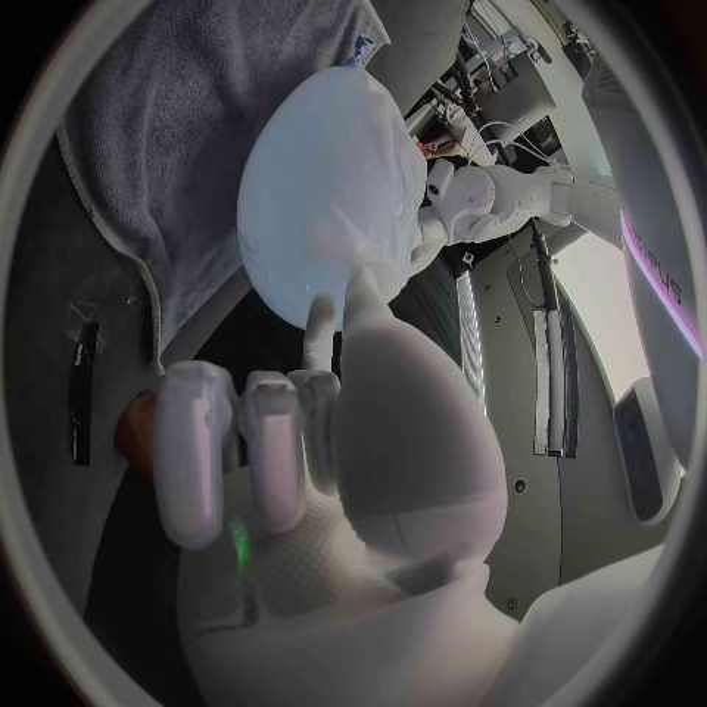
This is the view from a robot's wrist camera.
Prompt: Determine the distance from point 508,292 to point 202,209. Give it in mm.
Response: 2220 mm or so.

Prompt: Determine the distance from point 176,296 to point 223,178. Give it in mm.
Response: 102 mm or so.

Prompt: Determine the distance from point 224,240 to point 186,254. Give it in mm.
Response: 58 mm or so.

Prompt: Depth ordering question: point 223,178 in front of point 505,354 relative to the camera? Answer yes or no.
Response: yes

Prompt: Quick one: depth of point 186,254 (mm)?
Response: Depth: 134 mm.

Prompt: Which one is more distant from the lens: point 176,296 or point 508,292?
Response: point 508,292

